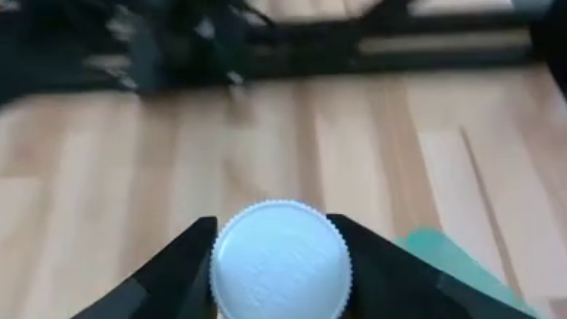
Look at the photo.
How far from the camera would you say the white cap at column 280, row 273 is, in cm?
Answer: about 9.0 centimetres
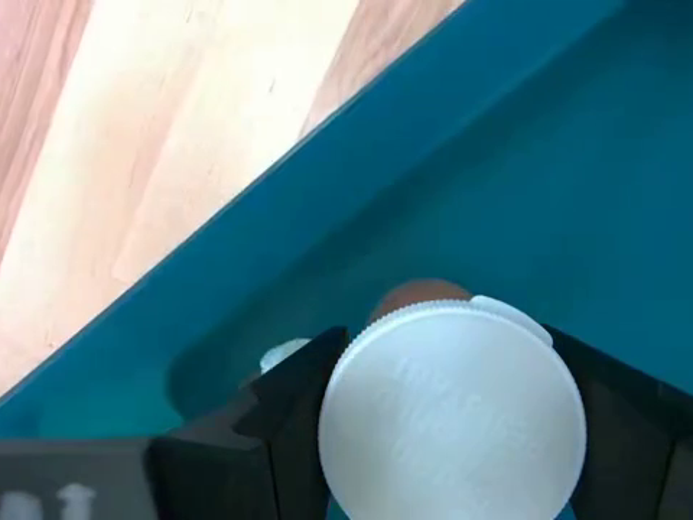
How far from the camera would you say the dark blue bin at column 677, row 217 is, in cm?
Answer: about 14.3 centimetres
